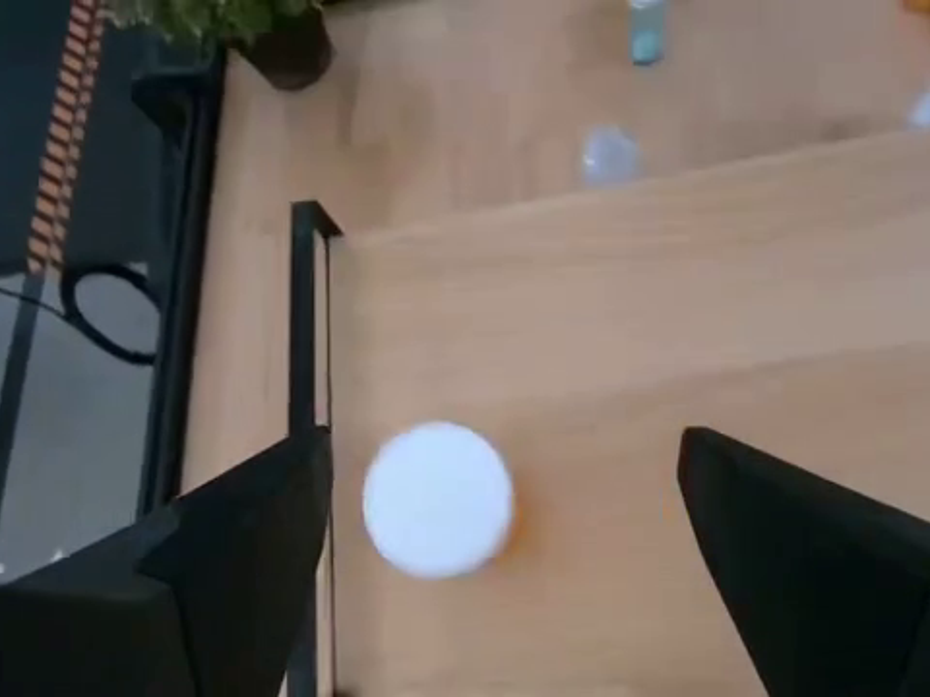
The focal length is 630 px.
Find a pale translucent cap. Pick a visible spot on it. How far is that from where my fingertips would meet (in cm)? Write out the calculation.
Where the fingertips would meet: pixel (505, 464), depth ≈ 11.0 cm
Pale translucent cap: pixel (438, 494), depth ≈ 18.8 cm
Forward = object depth - fingertip depth = 18.8 - 11.0 = 7.8 cm
Right of the fingertips ≈ -1.2 cm
Down from the fingertips ≈ 2.3 cm
Distance = √(forward² + right² + down²) = √(7.8² + (-1.2)² + 2.3²) = 8.2 cm
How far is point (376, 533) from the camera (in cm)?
18.8
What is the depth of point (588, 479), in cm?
24.3
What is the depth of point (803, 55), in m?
0.43
